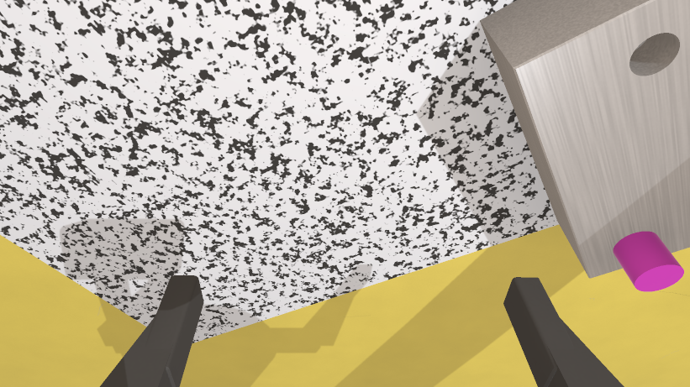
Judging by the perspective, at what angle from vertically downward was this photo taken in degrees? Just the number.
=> 43
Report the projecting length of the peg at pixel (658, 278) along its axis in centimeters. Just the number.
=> 1.7
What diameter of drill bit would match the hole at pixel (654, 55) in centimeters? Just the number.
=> 1.3
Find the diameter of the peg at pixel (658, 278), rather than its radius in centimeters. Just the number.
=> 1.7
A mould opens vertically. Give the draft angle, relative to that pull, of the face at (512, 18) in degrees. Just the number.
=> 0
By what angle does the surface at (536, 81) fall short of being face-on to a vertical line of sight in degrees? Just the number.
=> 0
